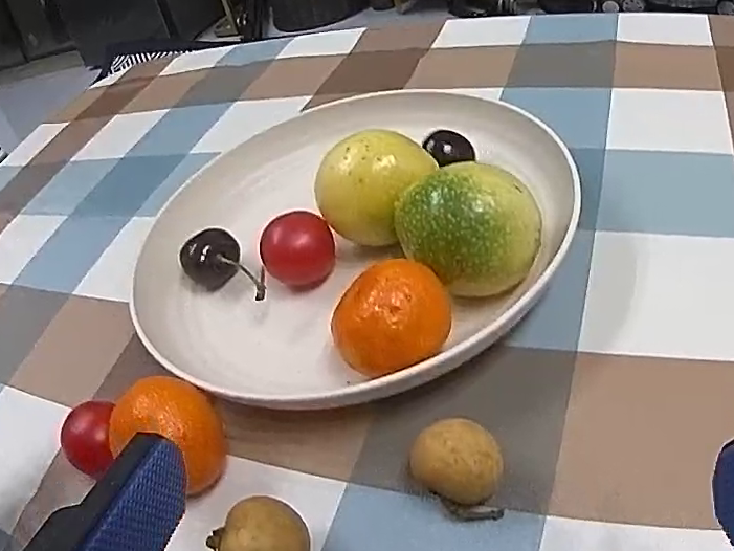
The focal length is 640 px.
Which way across the photo must the small red tomato @ (301, 249) be dragged so that it reaches the dark cherry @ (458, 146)? Answer right or left. Answer: right
Going from the large orange @ (394, 315) to the small red tomato @ (301, 249), what are the camera-frame left/right, up/down and forward/back distances? Answer in metres. Answer: 0.044 to the left, 0.023 up, 0.052 forward
Which way, up or down in the image, would the small red tomato @ (301, 249) have to slide to end up at the dark cherry? Answer: up
Is the large orange @ (394, 315) over 0.1 metres across? Answer: no
Based on the image, is the small red tomato @ (301, 249) more than 0.07 metres across? Answer: no
